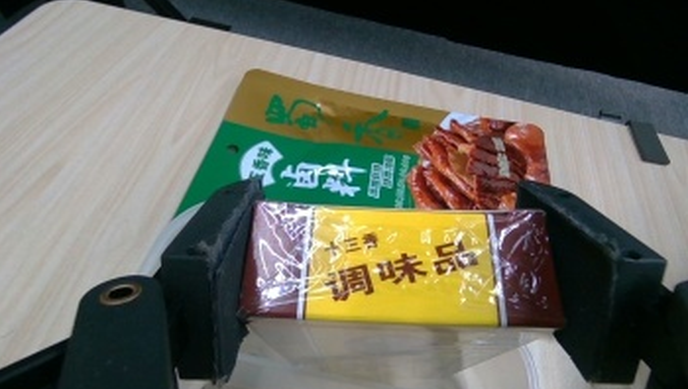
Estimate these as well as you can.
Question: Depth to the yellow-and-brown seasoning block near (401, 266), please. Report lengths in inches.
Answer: 3.3 inches

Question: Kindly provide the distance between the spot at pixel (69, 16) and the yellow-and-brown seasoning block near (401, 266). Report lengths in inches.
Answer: 15.9 inches

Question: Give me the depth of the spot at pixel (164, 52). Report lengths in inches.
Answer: 13.5 inches

